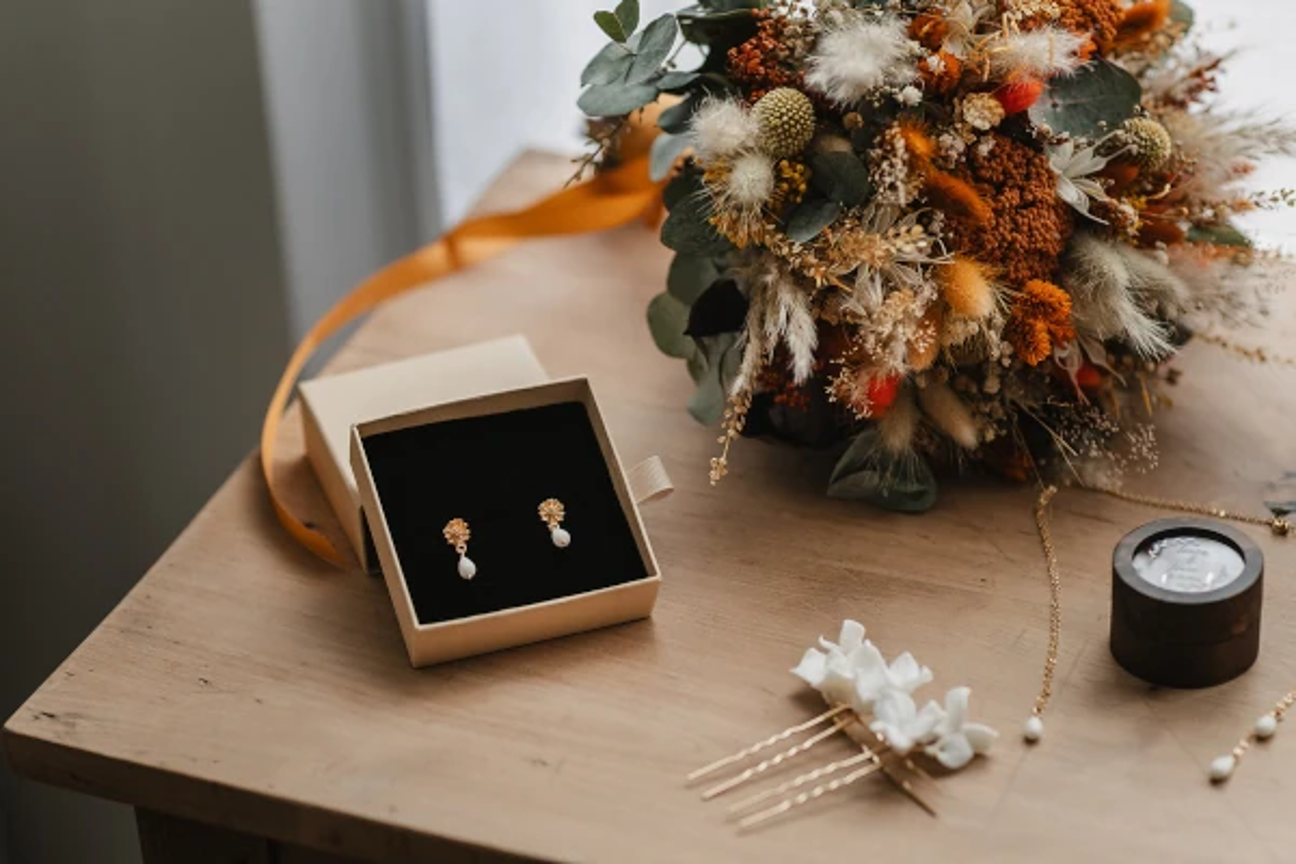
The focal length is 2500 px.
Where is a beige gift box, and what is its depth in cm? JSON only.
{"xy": [532, 534], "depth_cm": 74.5}
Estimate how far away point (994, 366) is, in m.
0.769
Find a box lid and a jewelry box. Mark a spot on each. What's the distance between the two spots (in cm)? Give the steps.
Box lid: pixel (398, 400), depth ≈ 81.2 cm
Jewelry box: pixel (506, 519), depth ≈ 74.7 cm
Offset in the image plane ≈ 5.3 cm
Depth offset = 81.2 − 74.7 = 6.5 cm
Straight-line distance = √(offset in the image plane² + depth offset²) = √(5.3² + 6.5²) = 8.4 cm
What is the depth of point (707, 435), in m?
0.836
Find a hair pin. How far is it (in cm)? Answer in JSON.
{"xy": [865, 722], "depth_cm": 70.7}
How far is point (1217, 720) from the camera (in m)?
0.708
